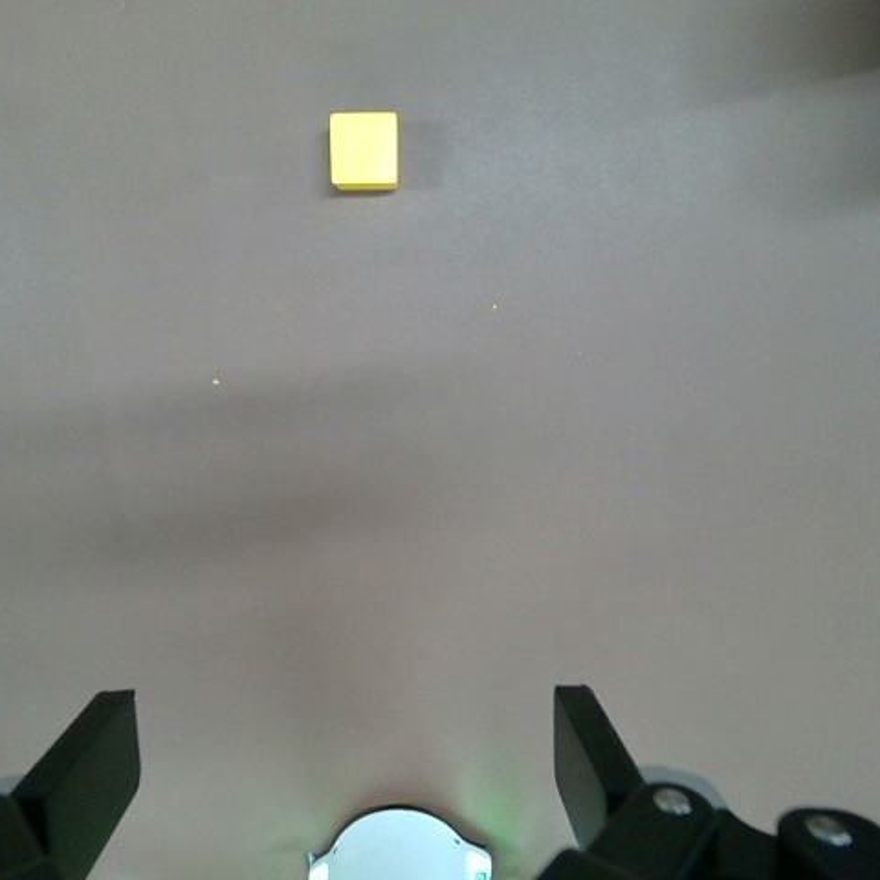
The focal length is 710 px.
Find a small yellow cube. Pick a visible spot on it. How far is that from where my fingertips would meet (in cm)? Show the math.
Where the fingertips would meet: pixel (346, 701), depth ≈ 16.4 cm
Small yellow cube: pixel (362, 138), depth ≈ 52.3 cm
Ahead = object depth - fingertip depth = 52.3 - 16.4 = 35.9 cm
Right of the fingertips ≈ -1.2 cm
Down from the fingertips ≈ -28.5 cm
Straight-line distance = √(ahead² + right² + down²) = √(35.9² + (-1.2)² + (-28.5)²) = 45.9 cm
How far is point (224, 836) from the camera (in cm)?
72.8
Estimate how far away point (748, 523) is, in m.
0.63
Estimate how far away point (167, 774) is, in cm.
71.2
